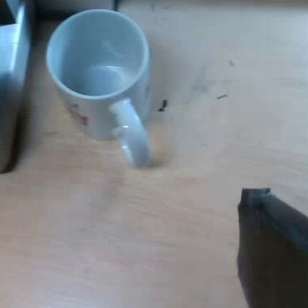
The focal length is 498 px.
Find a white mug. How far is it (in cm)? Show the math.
Location: (100, 73)
Opposite edges: (96, 10), (100, 138)
Apparent span = √((100 − 96)² + (138 − 10)²) = 128 px
Actual span ≈ 11.6 cm
Depth = focal length × actual span ÷ apparent span = 498 × 11.6 ÷ 128 = 45.1 cm
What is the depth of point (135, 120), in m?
0.383
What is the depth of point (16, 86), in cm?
46.0
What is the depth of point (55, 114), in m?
0.483
